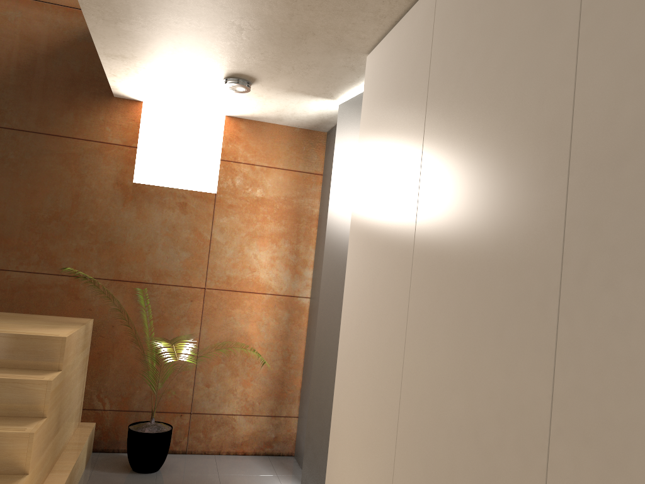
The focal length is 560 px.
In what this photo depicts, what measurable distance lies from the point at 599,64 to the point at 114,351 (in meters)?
3.67

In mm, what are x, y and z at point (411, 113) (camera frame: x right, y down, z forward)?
(344, -498, 2159)

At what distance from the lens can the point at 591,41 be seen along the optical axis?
120cm

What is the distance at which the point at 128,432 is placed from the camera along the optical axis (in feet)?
12.0

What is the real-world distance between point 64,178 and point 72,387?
1.48 m

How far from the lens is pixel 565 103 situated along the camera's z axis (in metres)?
1.27

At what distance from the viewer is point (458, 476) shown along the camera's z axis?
1526mm

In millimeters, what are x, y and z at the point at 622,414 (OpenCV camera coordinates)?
(543, 313, 1010)

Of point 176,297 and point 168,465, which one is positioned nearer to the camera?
point 168,465

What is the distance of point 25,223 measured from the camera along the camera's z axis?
386cm

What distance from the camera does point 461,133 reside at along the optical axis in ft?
5.71

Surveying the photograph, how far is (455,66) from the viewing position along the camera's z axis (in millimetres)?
1833

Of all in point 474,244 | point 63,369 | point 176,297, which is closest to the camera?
point 474,244

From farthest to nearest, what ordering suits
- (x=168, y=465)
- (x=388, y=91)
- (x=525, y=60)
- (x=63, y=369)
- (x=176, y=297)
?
(x=176, y=297) → (x=168, y=465) → (x=63, y=369) → (x=388, y=91) → (x=525, y=60)

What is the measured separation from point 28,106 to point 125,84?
2.49 feet

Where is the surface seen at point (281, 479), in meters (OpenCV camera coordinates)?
(-0.28, 1.60, 3.76)

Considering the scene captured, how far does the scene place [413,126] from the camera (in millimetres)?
2125

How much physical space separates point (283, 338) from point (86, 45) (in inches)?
101

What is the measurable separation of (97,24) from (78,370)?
208cm

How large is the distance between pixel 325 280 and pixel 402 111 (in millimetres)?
1472

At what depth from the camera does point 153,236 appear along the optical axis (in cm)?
407

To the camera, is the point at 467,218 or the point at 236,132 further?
the point at 236,132

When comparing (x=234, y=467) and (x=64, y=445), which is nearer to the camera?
(x=64, y=445)
